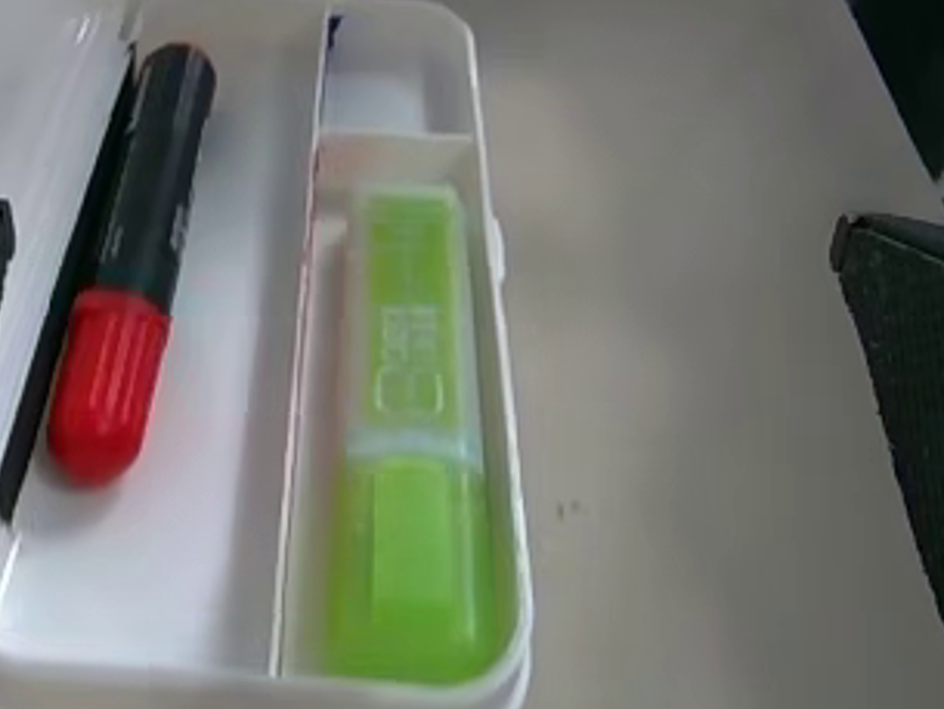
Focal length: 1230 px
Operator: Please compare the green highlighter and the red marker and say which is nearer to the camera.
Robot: the green highlighter
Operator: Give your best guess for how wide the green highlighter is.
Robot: 22 mm
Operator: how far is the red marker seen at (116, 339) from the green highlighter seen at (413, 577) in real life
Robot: 66 mm
